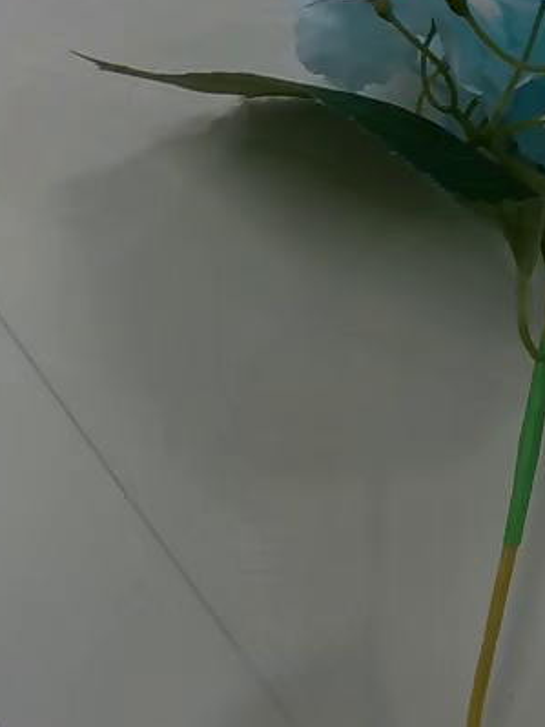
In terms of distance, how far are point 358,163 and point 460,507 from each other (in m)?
0.097

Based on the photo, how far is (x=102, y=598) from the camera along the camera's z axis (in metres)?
0.174

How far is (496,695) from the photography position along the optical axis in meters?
0.173

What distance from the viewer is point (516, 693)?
0.570 ft

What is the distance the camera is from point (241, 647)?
174 mm

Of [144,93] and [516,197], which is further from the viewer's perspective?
[144,93]

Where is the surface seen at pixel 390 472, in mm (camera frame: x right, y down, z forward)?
(31, 28, 183)

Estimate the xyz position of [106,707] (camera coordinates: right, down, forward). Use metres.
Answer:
(-0.039, 0.082, 0.170)

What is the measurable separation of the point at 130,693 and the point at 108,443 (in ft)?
0.197

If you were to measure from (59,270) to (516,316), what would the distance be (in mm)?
121

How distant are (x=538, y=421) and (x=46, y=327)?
0.124 metres

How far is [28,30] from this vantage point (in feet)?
0.659

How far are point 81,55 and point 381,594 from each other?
0.165 meters

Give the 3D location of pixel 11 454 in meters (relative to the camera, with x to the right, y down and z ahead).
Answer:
(-0.064, 0.023, 0.180)

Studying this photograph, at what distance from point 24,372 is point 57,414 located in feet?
0.045

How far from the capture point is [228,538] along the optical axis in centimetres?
17.8

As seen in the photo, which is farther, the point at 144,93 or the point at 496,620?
the point at 144,93

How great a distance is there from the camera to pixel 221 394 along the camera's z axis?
0.184 m

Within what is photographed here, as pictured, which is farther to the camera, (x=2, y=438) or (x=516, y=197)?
(x=2, y=438)

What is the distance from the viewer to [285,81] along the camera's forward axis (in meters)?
0.186

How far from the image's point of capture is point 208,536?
17.8 cm
